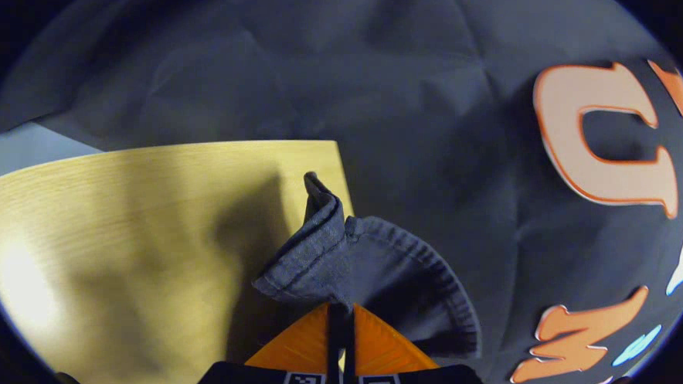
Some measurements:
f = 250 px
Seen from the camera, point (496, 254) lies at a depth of 367 mm.
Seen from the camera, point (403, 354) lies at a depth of 81 mm.
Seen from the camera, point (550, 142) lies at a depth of 271 mm.
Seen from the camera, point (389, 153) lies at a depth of 474 mm.
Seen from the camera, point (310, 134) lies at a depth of 551 mm.
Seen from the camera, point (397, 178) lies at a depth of 474 mm.
